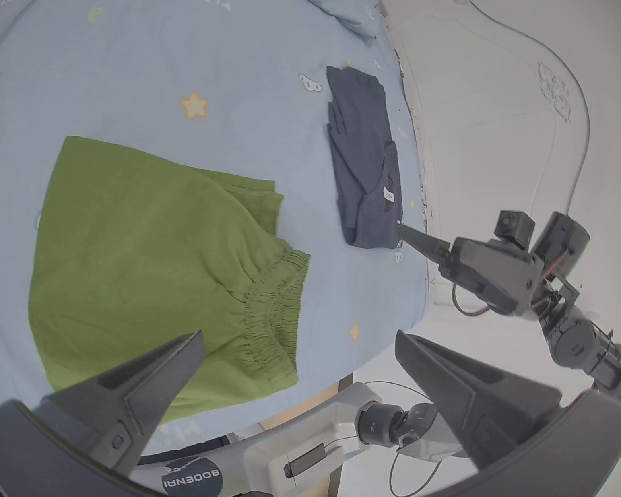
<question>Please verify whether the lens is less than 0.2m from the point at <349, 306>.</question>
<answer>no</answer>
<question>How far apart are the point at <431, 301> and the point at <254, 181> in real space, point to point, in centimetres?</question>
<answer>Somewhere around 71.1cm.</answer>
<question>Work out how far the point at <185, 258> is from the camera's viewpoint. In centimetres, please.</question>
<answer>It's about 18.4cm away.</answer>
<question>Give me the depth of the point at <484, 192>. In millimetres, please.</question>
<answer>Around 552mm.</answer>
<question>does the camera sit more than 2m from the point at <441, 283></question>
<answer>no</answer>
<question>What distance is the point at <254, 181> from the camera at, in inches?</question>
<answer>It's 9.8in away.</answer>
